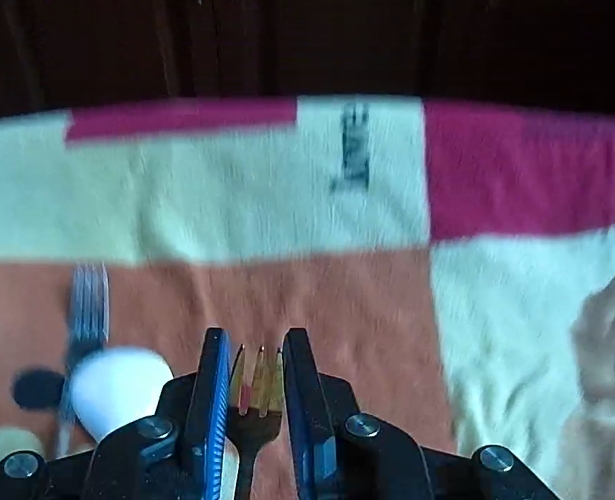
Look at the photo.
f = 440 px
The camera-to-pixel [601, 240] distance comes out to 27.2 cm.
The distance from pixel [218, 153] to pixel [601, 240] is 28.2 cm.
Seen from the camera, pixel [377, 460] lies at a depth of 7.1 cm.
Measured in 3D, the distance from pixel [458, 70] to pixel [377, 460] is 72.5 cm.
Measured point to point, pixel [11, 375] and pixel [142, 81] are 58.6 cm apart.
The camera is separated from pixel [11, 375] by 20.2 cm.
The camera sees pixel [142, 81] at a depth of 65.5 cm.
